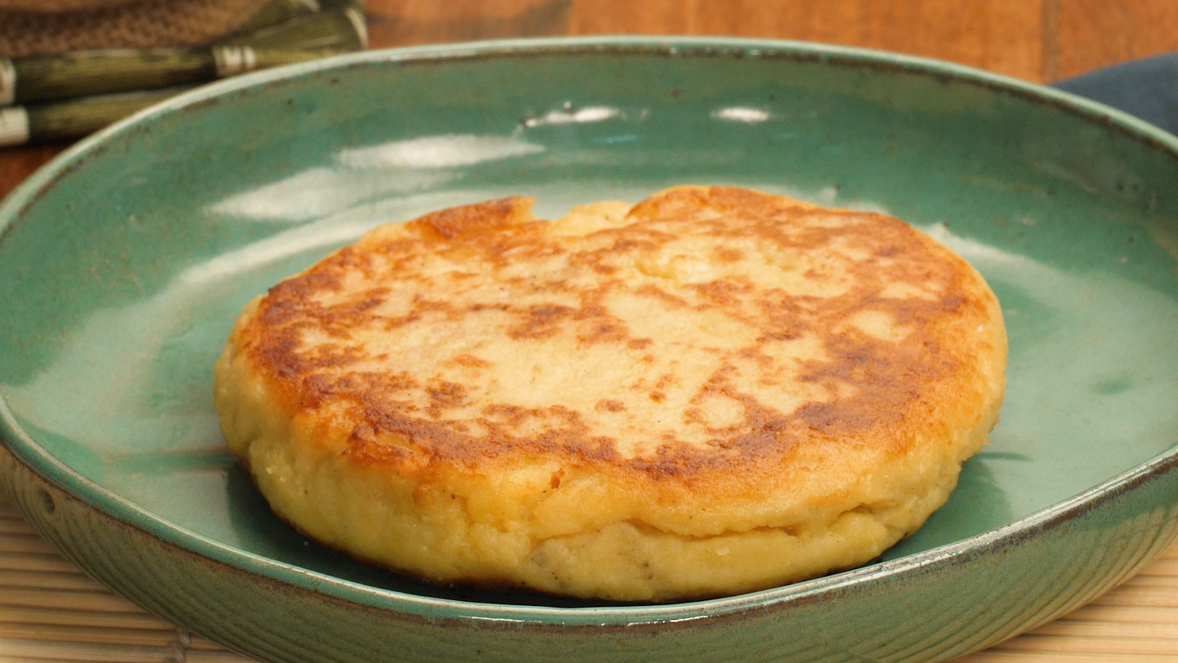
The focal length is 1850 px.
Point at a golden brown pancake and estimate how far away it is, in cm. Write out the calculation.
Pixel: (621, 393)
Opposite edges: (221, 410), (998, 376)
Size in the image = √((998 − 221)² + (410 − 376)²) = 778 px
True size ≈ 11.8 cm
Depth = focal length × true size / size in the image = 1850 × 11.8 / 778 = 28.1 cm
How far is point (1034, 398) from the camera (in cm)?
31.7
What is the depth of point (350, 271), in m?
0.32
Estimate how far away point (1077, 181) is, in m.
0.38
